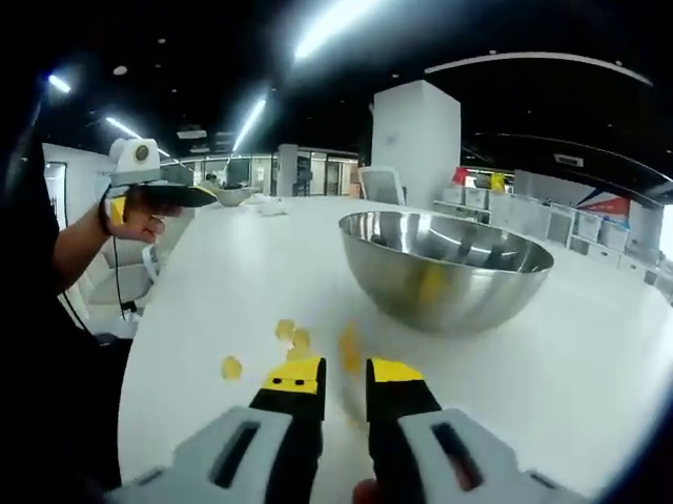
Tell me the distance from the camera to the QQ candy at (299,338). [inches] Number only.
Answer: 6.6
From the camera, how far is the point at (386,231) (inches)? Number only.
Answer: 9.8
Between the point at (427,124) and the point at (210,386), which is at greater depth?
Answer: point at (427,124)
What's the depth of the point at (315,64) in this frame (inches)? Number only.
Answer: 92.5
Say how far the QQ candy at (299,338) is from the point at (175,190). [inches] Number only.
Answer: 9.1
